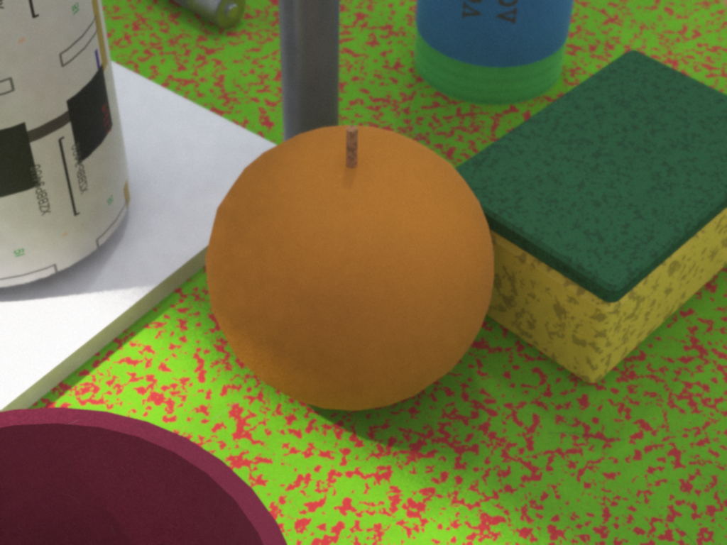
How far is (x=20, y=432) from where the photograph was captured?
6.78 inches

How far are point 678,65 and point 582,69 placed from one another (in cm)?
3.4

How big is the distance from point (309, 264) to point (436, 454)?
0.06 meters

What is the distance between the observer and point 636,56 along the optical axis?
1.107 feet

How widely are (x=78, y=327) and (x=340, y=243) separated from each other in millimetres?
88

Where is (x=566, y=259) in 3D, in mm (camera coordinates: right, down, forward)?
(48, -3, 277)

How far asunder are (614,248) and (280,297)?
0.08 m

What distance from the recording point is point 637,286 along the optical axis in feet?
0.92

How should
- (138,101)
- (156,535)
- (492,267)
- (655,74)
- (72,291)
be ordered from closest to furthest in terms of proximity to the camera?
1. (156,535)
2. (492,267)
3. (72,291)
4. (655,74)
5. (138,101)

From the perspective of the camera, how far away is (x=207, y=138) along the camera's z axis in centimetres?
35.5

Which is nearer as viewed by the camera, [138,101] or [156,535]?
[156,535]

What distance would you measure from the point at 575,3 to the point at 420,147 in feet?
0.59

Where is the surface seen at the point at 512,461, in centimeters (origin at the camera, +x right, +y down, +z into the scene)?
(3.6, 4.6, 27.9)

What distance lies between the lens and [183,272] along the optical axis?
1.041 feet

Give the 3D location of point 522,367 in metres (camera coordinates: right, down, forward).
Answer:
(0.041, 0.025, 0.300)

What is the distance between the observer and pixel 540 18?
360mm

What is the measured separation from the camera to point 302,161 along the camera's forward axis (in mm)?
260

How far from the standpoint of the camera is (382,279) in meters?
0.25

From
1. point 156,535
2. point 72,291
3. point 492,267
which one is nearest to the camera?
point 156,535

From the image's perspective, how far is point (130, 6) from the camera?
41.8cm

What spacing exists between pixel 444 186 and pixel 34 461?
0.390 feet

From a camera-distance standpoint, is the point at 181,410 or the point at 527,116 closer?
the point at 181,410

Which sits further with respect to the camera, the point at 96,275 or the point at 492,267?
the point at 96,275
